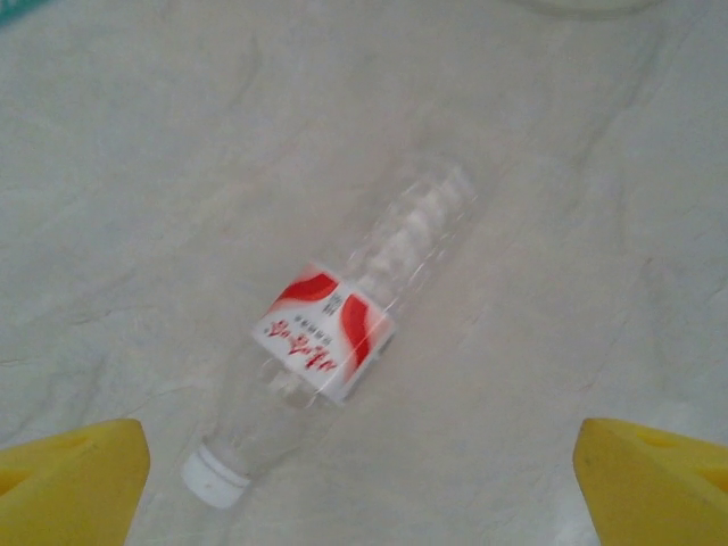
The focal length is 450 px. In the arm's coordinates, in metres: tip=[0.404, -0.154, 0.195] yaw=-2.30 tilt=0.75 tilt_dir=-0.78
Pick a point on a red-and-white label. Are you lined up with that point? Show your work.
Red-and-white label: at (324, 332)
Where the gripper would land if it went straight down: (344, 421)
Gap right in the image ≈ -0.010 m
Gap up in the image ≈ 0.042 m
Image right, in the arm's axes = (cos(yaw), sin(yaw)) = (cos(-2.30), sin(-2.30)) = (-0.666, -0.746)
Image up, in the arm's axes = (-sin(yaw), cos(yaw)) = (0.746, -0.666)
Move = gap right * image right + gap up * image up = -0.010 * (-0.666, -0.746) + 0.042 * (0.746, -0.666) = (0.038, -0.021) m
Goal = tip + move = (0.404, -0.154) + (0.038, -0.021) = (0.442, -0.175) m
Distance to move = sqrt(0.038^2 + (-0.021)^2) = 0.043 m
Lined up (within 0.02 m)? 0.043 >= 0.02, so no
